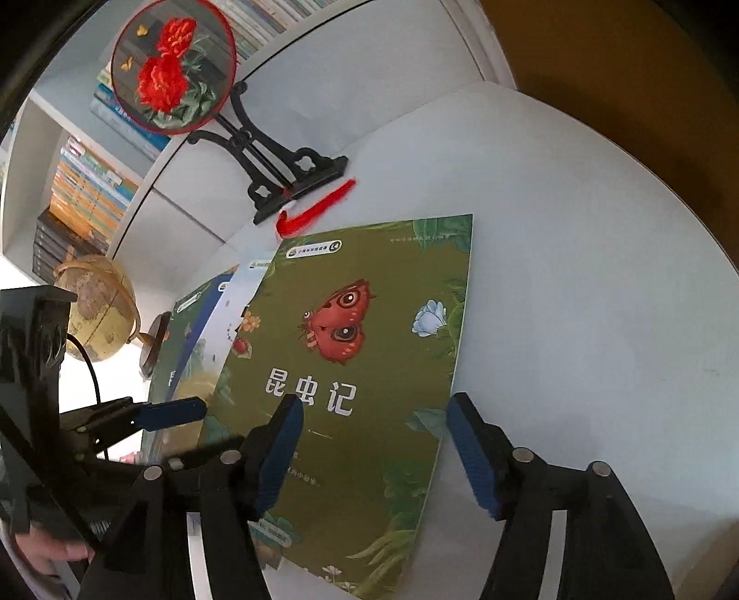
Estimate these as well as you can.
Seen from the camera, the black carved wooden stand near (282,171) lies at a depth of 30.7 centimetres.
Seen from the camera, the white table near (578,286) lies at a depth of 11.3 centimetres.
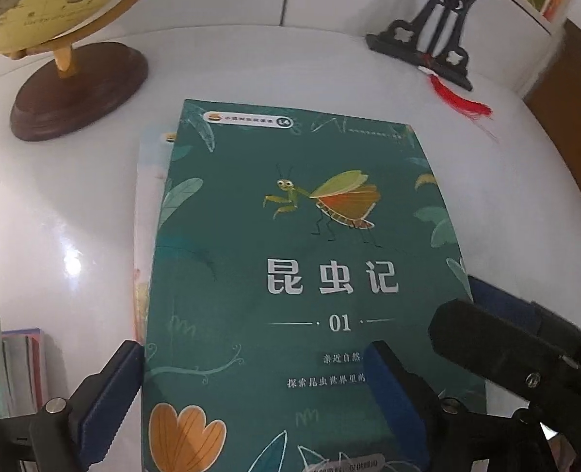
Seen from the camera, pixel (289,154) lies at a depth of 16.1 centimetres.
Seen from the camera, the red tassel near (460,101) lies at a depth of 27.5 centimetres.
